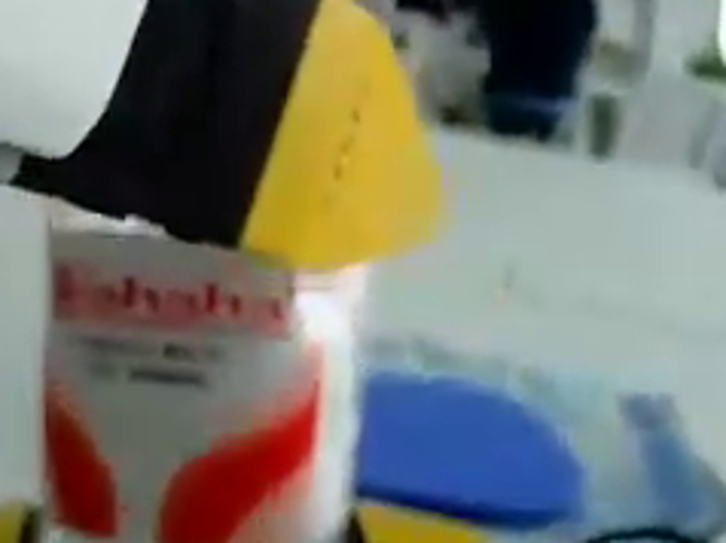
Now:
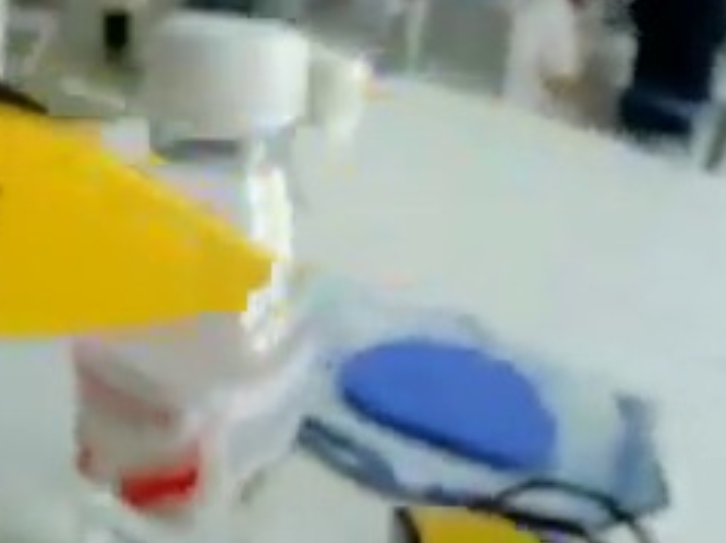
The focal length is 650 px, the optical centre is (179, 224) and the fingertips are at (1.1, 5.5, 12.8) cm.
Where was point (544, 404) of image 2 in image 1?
[553, 431]
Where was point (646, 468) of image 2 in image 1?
[698, 483]
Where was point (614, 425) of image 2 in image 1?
[636, 438]
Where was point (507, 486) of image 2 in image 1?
out of view
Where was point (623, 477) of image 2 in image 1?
[674, 499]
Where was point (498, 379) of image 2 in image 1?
[491, 415]
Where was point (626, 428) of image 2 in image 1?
[652, 439]
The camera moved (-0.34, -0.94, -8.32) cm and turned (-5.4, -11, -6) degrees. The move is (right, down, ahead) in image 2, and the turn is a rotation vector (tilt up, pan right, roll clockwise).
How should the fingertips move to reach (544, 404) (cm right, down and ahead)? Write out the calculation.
Same point in image 1: (553, 431)
Lens distortion: significant, but it mostly cancels in the depth
With the camera's turn undone = (553, 431) rotated by (5.4, 11, 6) degrees = (702, 438)
Parallax in x = 702 − 544 = 158 px
Pixels from centre = 702 − 179 = 523 px
Depth = (focal length × move right − pixels from centre × move ahead) / parallax = (650 × (-0.34) − 523 × (-8.32)) / 158 = (-221 − (-4351.36)) / 158 = 4130.36 / 158 = 26.1 cm
Right of the camera ≈ 17.0 cm
Down from the camera ≈ 8.4 cm
From the fingertips = (right, down, depth) − fingertips = (17.0, 8.4, 26.1) − (1.1, 5.5, 12.8) = (15.9, 2.9, 13.3) cm
Would closing now pinch that exact spot? no
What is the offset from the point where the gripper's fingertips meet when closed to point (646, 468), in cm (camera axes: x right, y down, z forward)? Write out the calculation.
Same point in image 1: (698, 483)
Lens distortion: too large to triangulate
Depth by eye ≈ 21.3 cm
Right of the camera ≈ 20.2 cm
Down from the camera ≈ 10.6 cm
From the fingertips = (right, down, depth) − fingertips = (20.2, 10.6, 21.3) − (1.1, 5.5, 12.8) = (19.1, 5.1, 8.5) cm
Would closing now pinch that exact spot? no
